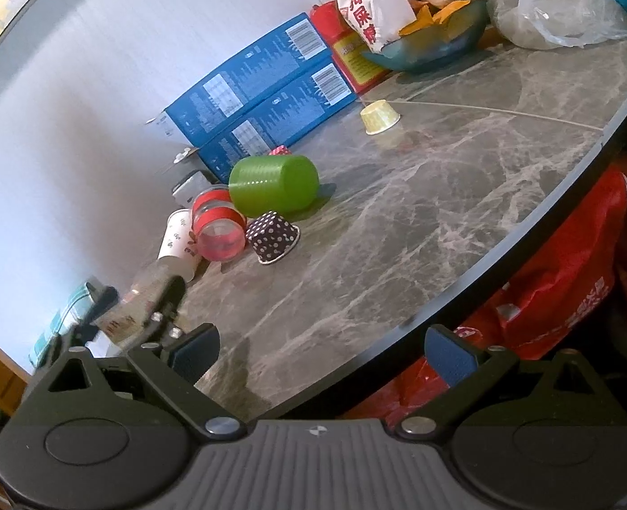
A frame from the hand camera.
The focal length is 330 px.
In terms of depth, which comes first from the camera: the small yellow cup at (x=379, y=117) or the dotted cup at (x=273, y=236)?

The dotted cup is nearer.

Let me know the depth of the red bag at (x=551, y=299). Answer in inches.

The depth is 12.1 in.

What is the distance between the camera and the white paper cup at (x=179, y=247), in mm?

393 mm, roughly.

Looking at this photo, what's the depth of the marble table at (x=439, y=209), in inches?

8.7 in.

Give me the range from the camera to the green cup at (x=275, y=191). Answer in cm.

32.9 cm from the camera.

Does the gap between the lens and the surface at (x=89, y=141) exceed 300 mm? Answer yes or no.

yes

